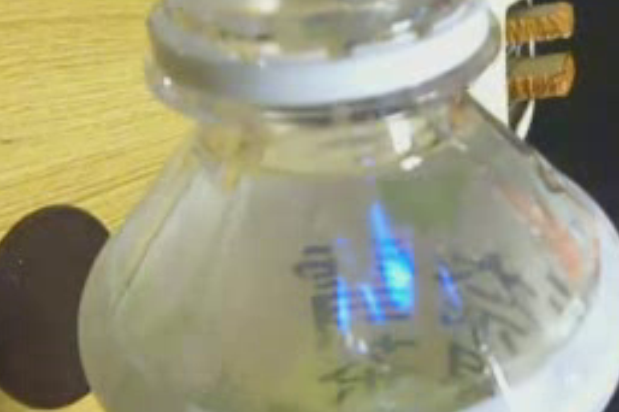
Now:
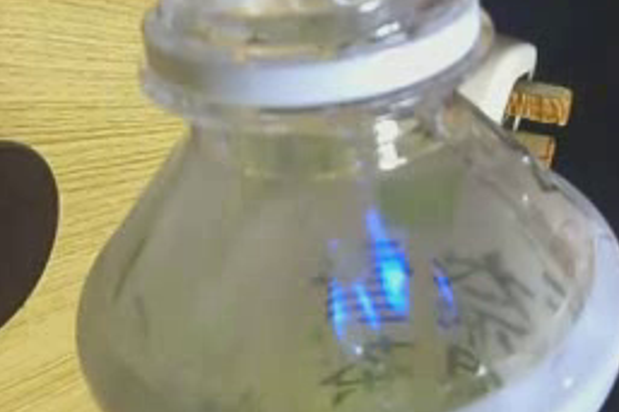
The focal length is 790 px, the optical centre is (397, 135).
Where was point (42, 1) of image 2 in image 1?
[40, 68]
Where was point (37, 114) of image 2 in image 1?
[70, 174]
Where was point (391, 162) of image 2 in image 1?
moved
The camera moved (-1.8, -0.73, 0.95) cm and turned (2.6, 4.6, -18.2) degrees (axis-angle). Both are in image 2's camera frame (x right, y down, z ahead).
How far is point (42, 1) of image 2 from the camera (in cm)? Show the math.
In image 1: (40, 68)
Lens distortion: too large to triangulate
Depth by eye ≈ 30.7 cm
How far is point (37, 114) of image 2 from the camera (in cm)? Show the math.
In image 1: (70, 174)
Lens distortion: too large to triangulate
Depth by eye ≈ 33.2 cm
